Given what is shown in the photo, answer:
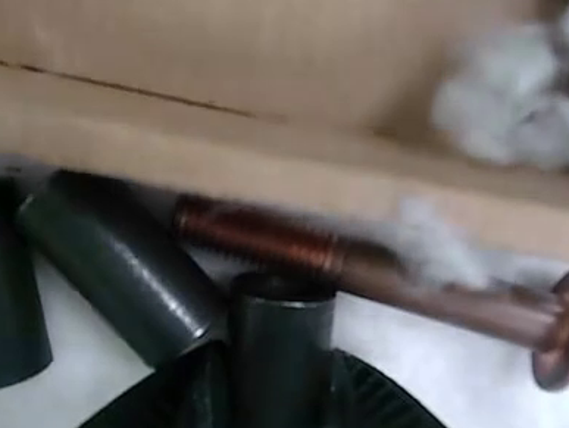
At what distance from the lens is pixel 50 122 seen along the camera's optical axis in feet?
0.247

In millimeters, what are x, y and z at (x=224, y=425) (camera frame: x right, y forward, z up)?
(-11, 116, -38)

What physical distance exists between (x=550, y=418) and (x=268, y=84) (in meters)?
0.076

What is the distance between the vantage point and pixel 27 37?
4.30 inches

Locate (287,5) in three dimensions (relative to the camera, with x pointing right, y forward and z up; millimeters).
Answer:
(0, 107, 32)

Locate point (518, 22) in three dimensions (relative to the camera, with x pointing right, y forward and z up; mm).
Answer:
(36, 105, 29)

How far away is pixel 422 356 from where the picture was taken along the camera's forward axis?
0.379 feet

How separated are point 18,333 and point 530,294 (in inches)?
3.46

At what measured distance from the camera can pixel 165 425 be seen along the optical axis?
100 millimetres

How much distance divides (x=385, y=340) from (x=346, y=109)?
0.040 metres

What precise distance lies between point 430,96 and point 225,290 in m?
0.049

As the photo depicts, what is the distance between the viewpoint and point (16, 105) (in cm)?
7.6

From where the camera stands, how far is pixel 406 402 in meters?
0.104

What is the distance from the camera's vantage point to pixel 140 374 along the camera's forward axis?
0.412 feet

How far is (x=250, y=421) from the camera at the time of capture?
0.370 feet

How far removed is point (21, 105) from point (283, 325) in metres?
0.053

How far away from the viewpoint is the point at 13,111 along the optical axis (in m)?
0.076

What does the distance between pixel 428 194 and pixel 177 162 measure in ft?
0.094
